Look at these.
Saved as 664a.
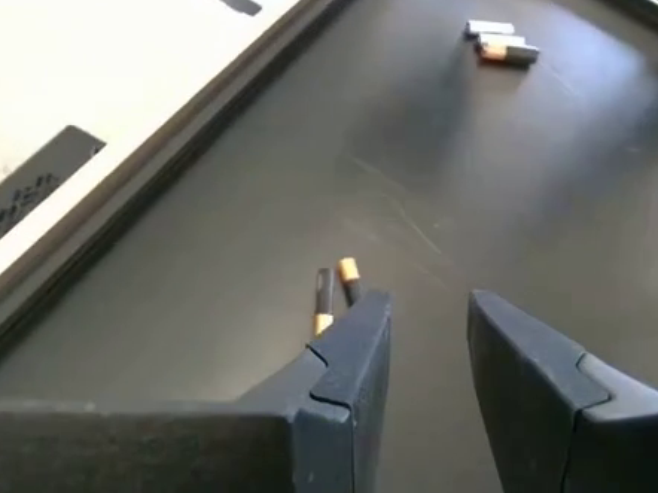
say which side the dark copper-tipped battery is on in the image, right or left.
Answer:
right
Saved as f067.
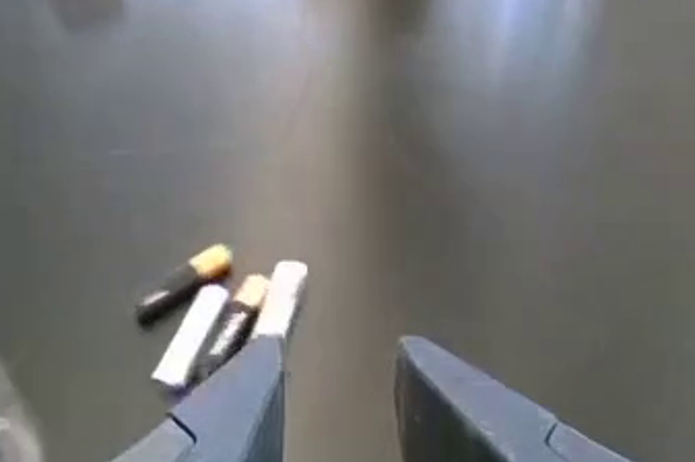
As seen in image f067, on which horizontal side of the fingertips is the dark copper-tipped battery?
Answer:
left
